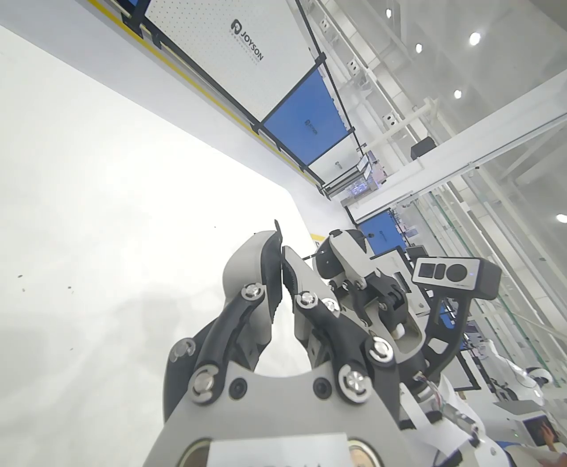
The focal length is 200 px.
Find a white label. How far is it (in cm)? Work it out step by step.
Position in the image: (313, 449)
Opposite edges: (210, 450), (348, 450)
Apparent span = 348 - 210 = 138 px
Actual span ≈ 3.3 cm
Depth = focal length * actual span / apparent span = 200 * 3.3 / 138 = 4.8 cm
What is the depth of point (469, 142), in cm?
259.6
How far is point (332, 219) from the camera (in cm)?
321.6
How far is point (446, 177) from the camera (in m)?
2.804
